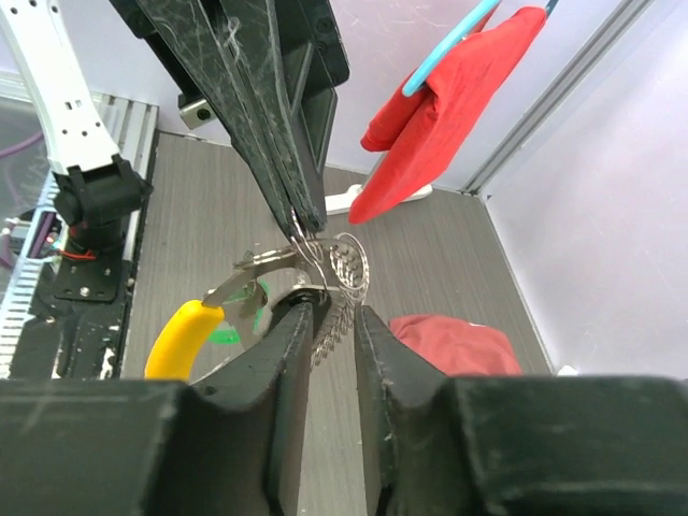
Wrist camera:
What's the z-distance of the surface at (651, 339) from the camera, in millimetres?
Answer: About 636 millimetres from the camera.
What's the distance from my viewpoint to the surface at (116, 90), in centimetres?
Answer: 73.0 centimetres.
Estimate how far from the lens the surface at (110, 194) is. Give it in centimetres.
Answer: Depth: 47.3 centimetres.
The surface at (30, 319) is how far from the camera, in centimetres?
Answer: About 49.0 centimetres.
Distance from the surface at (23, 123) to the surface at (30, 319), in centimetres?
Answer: Approximately 34.5 centimetres.
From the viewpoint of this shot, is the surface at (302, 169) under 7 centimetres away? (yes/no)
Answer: no
